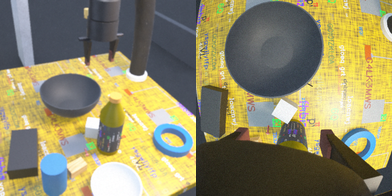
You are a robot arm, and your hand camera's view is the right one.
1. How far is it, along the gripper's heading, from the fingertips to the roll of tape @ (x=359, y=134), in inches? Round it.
8 inches
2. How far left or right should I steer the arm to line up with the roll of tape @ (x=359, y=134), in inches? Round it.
right: 7 inches
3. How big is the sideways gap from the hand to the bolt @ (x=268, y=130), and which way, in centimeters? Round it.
left: 7 centimeters
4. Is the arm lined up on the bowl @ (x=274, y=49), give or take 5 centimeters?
nope
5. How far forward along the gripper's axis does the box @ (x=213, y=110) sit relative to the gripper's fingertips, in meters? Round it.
0.19 meters
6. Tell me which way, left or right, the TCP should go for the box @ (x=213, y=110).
left
